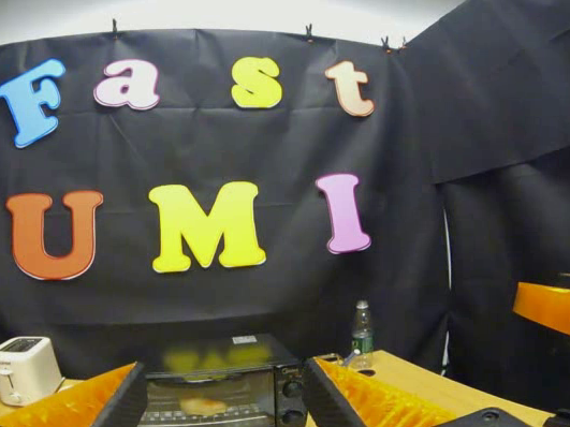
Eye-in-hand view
Q: Is the plastic bottle at (362, 332) nearer the camera than the white toaster at (22, 367) is?
A) Yes B) No
A: B
Q: Tell me the distance between the camera and the spot at pixel (495, 315).
A) 152.7 cm B) 97.3 cm
A: B
Q: If I drew a straight line from the plastic bottle at (362, 332) to the white toaster at (22, 367), how long would it be?
A) 120.5 cm B) 79.1 cm C) 51.9 cm
A: B
Q: Of the two, the spot at pixel (119, 173) and the spot at pixel (449, 128), which is closest to the camera?
A) the spot at pixel (119, 173) B) the spot at pixel (449, 128)
A: A
Q: Work out which of the spot at pixel (27, 352) and the spot at pixel (186, 46) is closer to the camera.
A) the spot at pixel (27, 352) B) the spot at pixel (186, 46)
A: A
Q: distance from camera to the spot at pixel (482, 146)?
A) 145.6 cm B) 205.8 cm C) 103.1 cm
A: C
